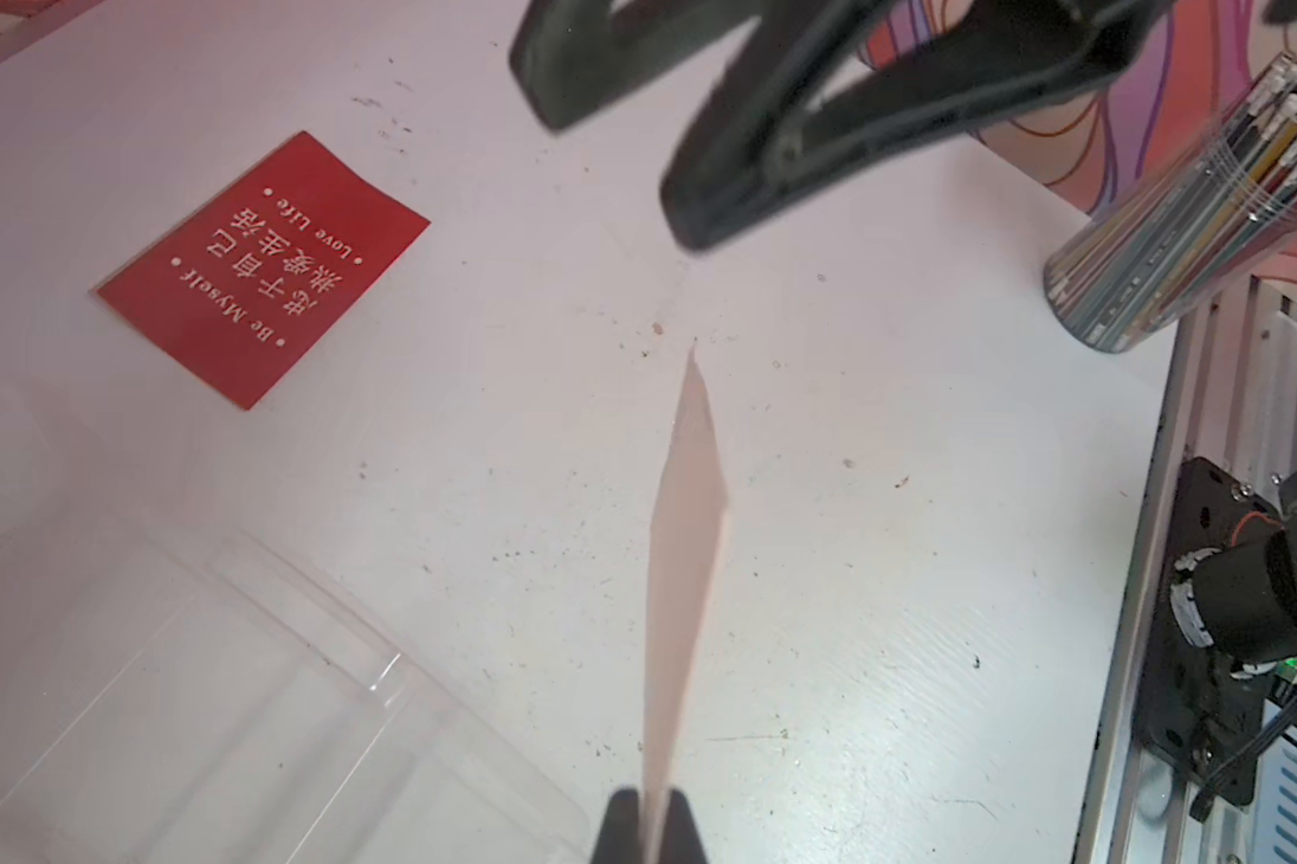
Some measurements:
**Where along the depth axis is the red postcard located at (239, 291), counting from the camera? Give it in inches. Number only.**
16.6

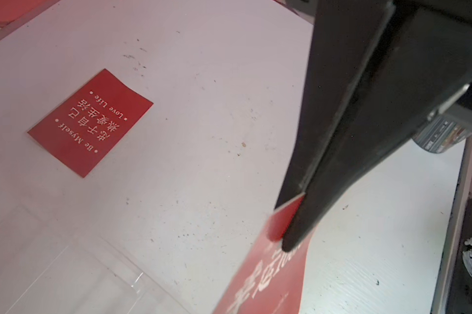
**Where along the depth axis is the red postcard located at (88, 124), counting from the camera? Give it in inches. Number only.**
17.9

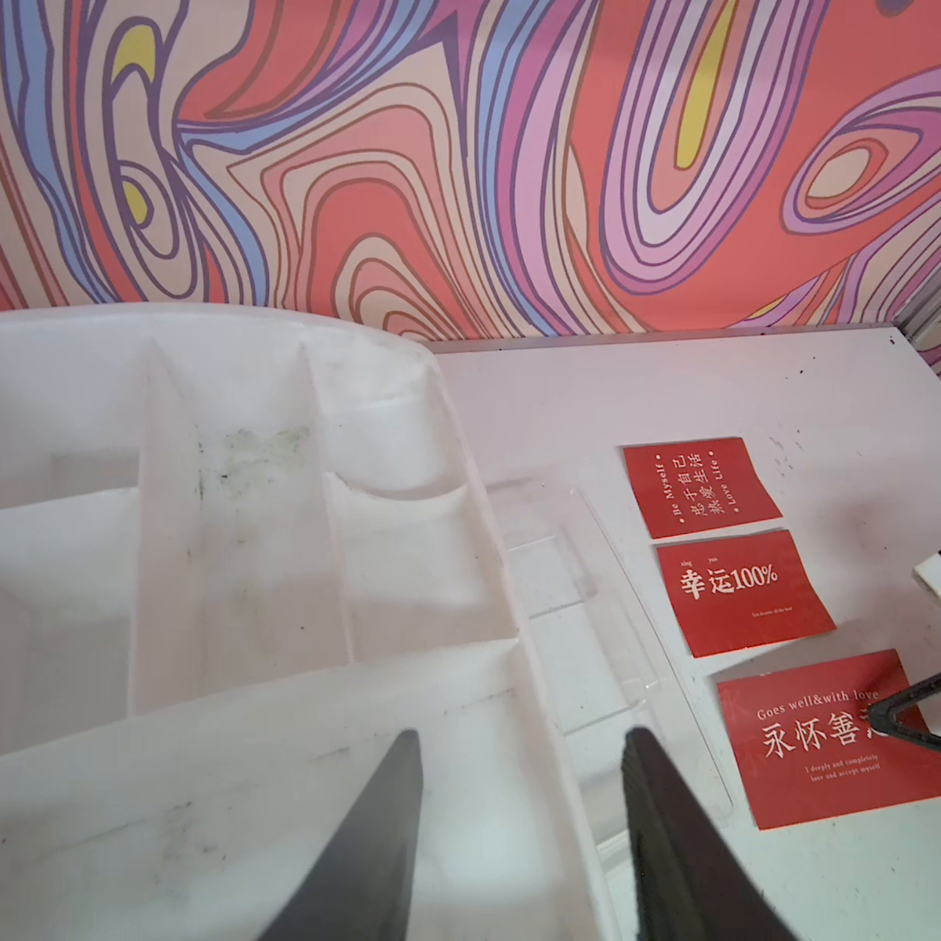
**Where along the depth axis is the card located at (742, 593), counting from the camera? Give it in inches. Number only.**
18.6

